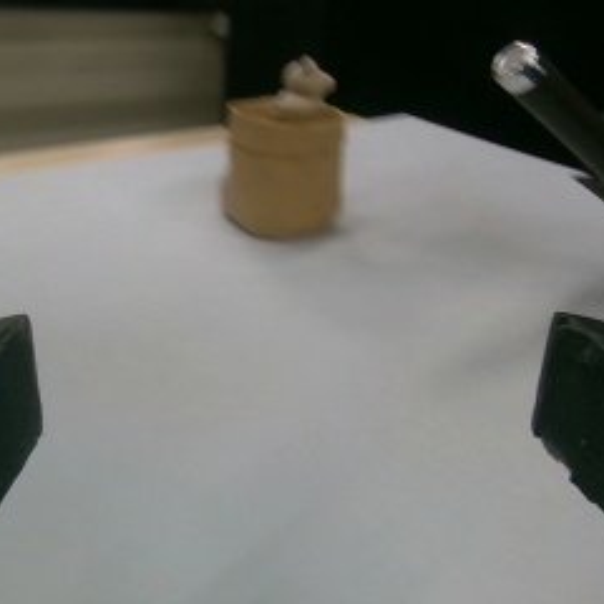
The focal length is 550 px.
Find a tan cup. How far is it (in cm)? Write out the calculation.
Position in the image: (283, 182)
Edge pixels: (280, 238), (284, 120)
Size in the image = √((284 − 280)² + (238 − 120)²) = 118 px
Physical size ≈ 7.6 cm
Distance = focal length × physical size / size in the image = 550 × 7.6 / 118 = 35.4 cm
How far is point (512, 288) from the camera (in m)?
0.343
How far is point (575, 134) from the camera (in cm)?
25.2
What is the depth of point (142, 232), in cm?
35.8
